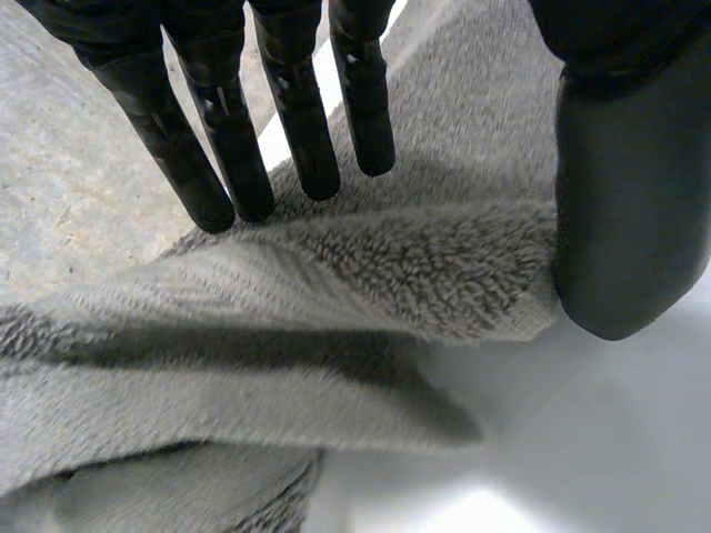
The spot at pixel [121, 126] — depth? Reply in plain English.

Approximately 592 mm.

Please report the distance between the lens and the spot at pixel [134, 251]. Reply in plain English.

It's about 612 mm away.

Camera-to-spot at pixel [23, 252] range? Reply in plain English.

It's 544 mm away.

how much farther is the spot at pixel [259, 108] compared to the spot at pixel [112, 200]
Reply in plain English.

Estimated 101 mm.

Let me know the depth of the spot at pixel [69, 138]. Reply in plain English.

562 mm.

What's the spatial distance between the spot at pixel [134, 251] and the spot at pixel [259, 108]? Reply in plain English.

It comes to 292 mm.

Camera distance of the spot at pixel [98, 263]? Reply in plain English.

The spot at pixel [98, 263] sits about 589 mm away.

